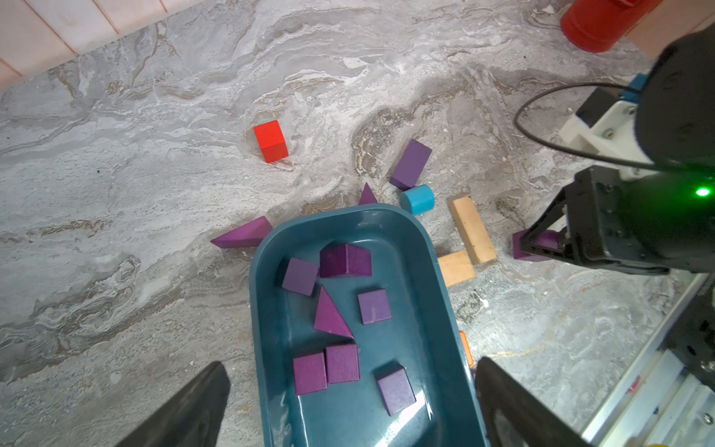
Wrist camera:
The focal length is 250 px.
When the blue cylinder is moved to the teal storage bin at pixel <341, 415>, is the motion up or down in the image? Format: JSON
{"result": "down"}
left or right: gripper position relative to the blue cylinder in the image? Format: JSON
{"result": "left"}
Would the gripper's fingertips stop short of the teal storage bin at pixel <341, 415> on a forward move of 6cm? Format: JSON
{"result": true}
